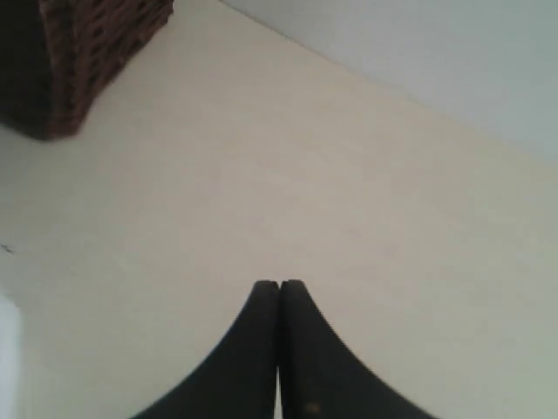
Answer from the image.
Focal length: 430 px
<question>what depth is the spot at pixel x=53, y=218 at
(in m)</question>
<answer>0.337</answer>
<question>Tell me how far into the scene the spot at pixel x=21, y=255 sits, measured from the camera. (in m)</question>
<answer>0.317</answer>
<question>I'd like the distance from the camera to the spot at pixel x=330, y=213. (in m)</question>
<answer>0.406</answer>
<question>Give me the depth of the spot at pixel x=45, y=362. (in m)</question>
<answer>0.285</answer>
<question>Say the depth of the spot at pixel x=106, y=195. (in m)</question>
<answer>0.358</answer>
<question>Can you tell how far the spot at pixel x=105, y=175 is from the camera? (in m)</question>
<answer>0.367</answer>
